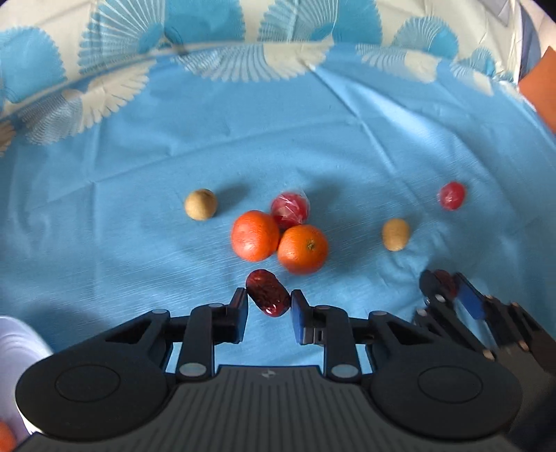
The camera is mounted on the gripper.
(1) what is the distance from camera to the surface at (362, 78) minus the distance to the surface at (92, 172)
Give it in centimetres. Return JSON.
Solution: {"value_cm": 10.9}
(2) Estimate the true distance between the surface at (92, 172) and the surface at (109, 256). Give it in centimetres. Return JSON.
Solution: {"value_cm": 11.1}
(3) Which one is deeper in the image, the surface at (109, 256) or the surface at (171, 98)? Return JSON.
Solution: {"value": "surface at (171, 98)"}
(4) How far off is the surface at (368, 156) from whoever took this picture, in centimetres? Return JSON.
Solution: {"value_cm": 25.8}
(5) What is the depth value of the surface at (172, 175), in centimetres? Return JSON.
Solution: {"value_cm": 23.2}
